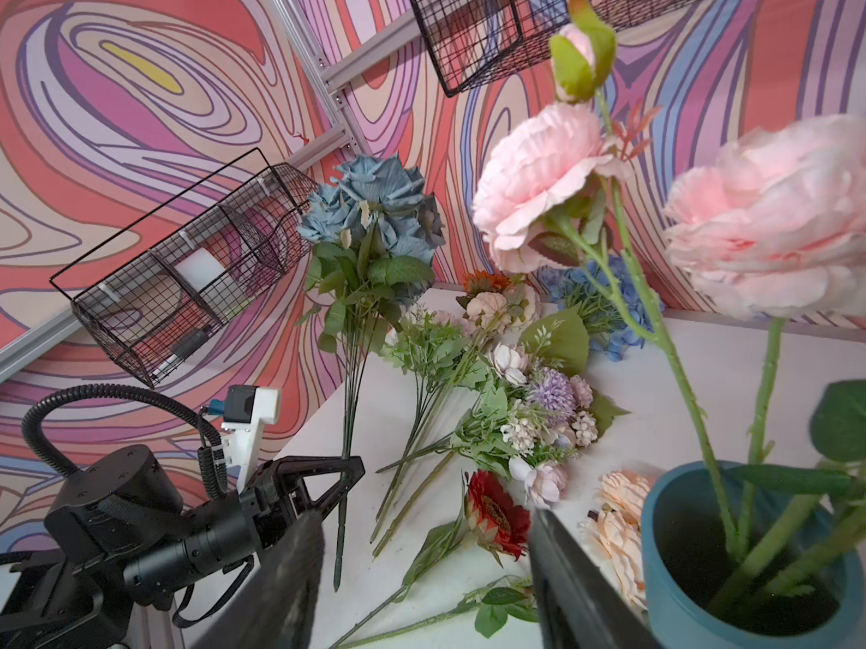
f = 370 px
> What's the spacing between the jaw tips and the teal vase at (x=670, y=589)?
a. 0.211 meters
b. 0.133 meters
b
